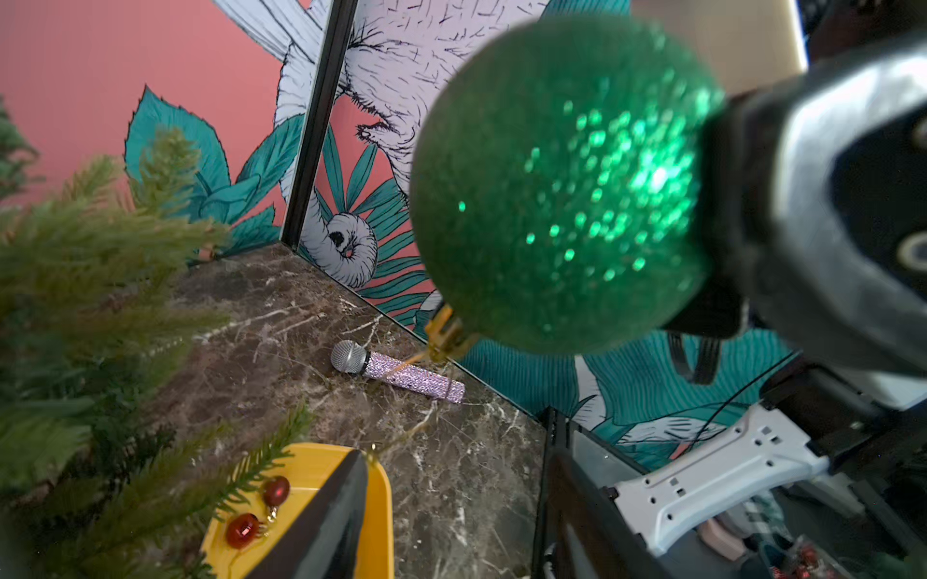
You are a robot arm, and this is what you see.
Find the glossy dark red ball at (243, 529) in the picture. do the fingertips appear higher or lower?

The fingertips are higher in the picture.

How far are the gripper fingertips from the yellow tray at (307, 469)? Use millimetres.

I'd put it at 365mm.

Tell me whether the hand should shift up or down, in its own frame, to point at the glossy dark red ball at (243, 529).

Move down.

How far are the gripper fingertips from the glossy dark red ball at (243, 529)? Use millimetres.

I'd put it at 362mm.

